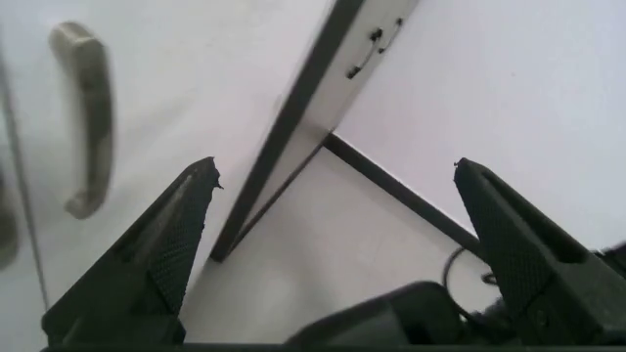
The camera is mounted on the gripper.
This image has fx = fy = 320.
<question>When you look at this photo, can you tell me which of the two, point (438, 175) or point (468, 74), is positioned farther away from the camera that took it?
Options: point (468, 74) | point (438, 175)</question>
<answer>point (438, 175)</answer>
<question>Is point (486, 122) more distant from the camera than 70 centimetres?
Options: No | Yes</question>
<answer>Yes</answer>
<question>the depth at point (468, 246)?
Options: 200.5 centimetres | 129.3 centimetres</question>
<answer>129.3 centimetres</answer>
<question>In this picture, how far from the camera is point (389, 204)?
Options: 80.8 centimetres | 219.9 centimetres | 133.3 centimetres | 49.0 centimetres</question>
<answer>133.3 centimetres</answer>
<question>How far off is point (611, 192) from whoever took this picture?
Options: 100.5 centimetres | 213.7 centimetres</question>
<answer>100.5 centimetres</answer>
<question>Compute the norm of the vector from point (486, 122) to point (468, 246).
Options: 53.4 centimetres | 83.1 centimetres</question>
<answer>53.4 centimetres</answer>
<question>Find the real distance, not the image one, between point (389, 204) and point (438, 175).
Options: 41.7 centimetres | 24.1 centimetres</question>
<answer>24.1 centimetres</answer>
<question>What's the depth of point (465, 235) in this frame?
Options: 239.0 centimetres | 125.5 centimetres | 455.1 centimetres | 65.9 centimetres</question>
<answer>125.5 centimetres</answer>
